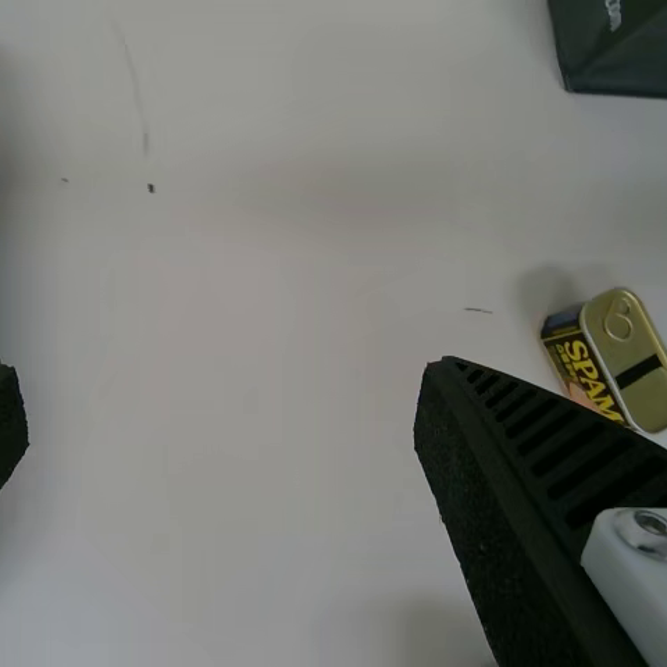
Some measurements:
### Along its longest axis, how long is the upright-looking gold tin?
9.4 cm.

